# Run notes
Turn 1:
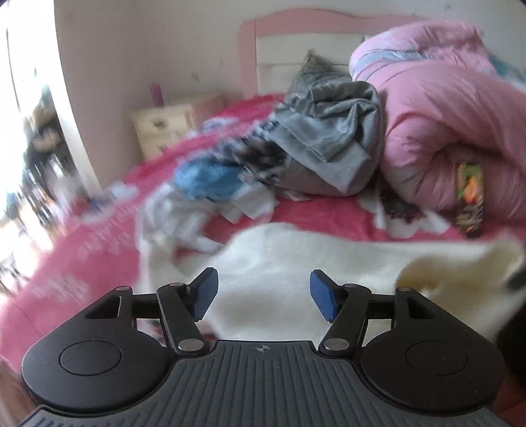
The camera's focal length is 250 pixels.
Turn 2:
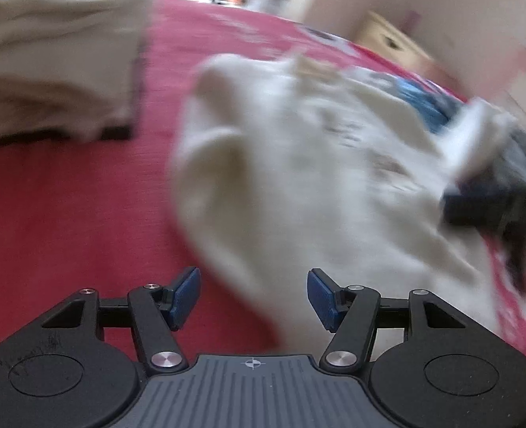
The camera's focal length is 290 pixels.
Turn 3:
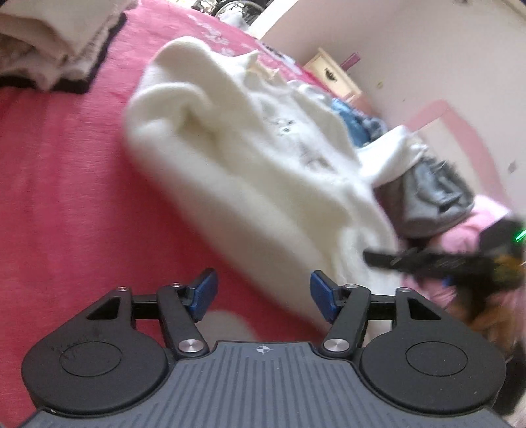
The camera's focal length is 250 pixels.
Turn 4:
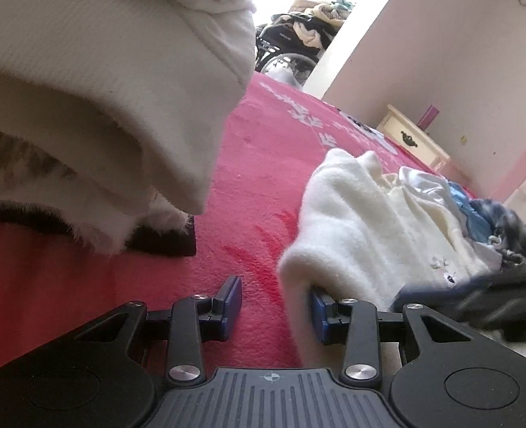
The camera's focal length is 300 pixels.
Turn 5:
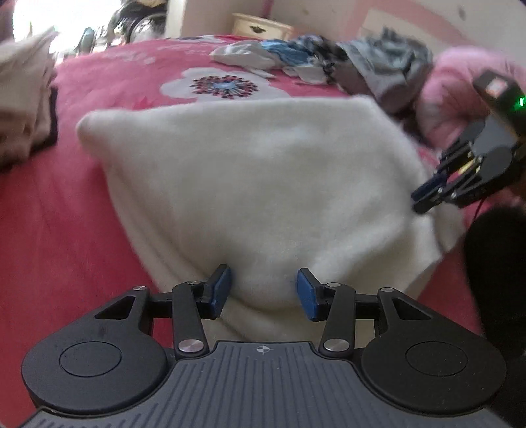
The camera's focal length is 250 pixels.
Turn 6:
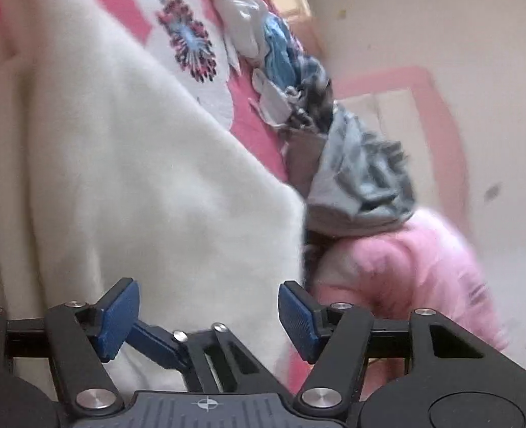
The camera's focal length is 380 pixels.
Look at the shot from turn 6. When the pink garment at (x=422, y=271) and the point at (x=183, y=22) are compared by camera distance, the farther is the pink garment at (x=422, y=271).
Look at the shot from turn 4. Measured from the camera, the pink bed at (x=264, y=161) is 30.3 cm away.
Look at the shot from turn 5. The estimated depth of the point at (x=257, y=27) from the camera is 129.1 cm.
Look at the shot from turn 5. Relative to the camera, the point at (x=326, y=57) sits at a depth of 55.5 cm.
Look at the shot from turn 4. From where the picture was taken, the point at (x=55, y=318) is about 9.2 cm away.
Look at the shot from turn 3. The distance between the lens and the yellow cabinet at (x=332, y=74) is 141.7 cm.
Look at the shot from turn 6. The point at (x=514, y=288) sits 143.6 cm from the camera.
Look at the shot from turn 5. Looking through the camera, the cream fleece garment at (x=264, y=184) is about 20.1 cm away.
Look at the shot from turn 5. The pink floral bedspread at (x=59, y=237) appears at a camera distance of 15.0 cm.
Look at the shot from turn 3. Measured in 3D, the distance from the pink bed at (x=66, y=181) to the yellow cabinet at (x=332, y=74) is 167.9 cm.
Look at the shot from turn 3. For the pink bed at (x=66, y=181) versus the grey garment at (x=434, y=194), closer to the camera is the pink bed.
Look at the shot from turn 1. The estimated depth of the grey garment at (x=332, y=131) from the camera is 48.7 cm.
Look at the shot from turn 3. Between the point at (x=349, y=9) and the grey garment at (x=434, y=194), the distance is 163.1 cm.
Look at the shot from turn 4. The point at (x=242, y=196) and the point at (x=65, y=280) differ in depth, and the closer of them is the point at (x=65, y=280).
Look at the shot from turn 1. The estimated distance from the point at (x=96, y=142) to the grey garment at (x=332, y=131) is 152.5 cm.
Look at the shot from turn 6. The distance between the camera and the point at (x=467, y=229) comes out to 151.2 cm.
